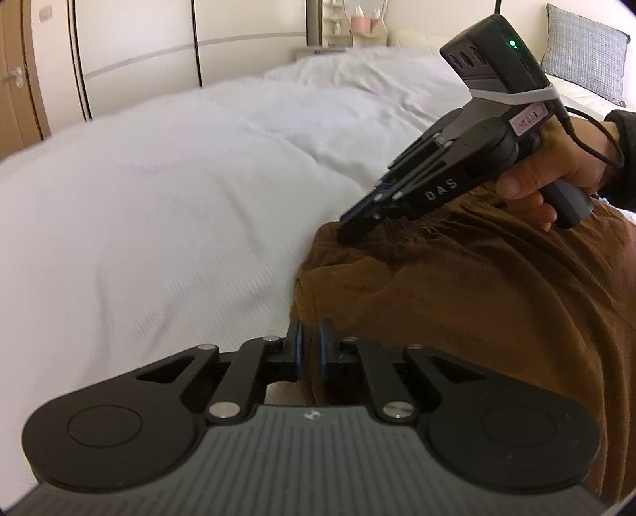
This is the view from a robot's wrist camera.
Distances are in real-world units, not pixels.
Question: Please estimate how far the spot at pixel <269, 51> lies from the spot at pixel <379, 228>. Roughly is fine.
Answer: It's about 2.19 m.

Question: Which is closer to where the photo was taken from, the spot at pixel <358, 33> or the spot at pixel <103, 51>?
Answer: The spot at pixel <103, 51> is closer.

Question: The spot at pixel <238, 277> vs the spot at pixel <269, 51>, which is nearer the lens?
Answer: Should be the spot at pixel <238, 277>.

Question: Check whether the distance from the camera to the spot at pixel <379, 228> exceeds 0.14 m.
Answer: Yes

